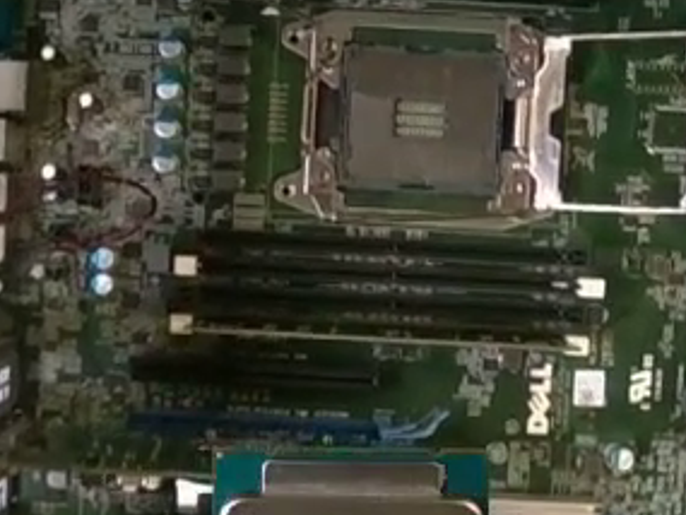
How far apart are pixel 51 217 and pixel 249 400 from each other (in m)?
0.099

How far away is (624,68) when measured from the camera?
35.8 centimetres

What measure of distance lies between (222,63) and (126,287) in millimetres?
89

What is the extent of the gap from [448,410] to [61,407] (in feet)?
0.473

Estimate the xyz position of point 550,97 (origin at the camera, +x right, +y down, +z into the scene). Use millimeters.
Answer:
(73, -57, 346)

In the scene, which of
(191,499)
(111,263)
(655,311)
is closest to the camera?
(191,499)

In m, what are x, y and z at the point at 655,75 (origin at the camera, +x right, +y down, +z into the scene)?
(0.115, -0.067, 0.359)

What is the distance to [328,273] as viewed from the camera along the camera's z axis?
1.143 feet

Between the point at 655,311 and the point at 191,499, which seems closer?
the point at 191,499

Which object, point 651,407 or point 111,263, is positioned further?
point 651,407

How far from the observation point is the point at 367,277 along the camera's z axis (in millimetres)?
350

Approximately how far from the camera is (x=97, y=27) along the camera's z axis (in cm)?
34.5

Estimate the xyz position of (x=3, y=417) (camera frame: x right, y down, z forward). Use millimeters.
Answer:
(-120, 57, 327)

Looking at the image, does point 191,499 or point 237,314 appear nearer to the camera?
point 191,499

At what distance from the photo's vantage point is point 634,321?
0.361 m

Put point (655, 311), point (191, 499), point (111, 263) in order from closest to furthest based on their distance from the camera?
point (191, 499), point (111, 263), point (655, 311)

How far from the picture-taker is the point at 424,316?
353 millimetres

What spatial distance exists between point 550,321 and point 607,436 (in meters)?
0.050

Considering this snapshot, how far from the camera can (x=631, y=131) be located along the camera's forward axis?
1.178 ft

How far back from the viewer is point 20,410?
13.54 inches

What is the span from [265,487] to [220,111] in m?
0.212

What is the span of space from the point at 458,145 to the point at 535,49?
0.044 m

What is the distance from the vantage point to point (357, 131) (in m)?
0.349
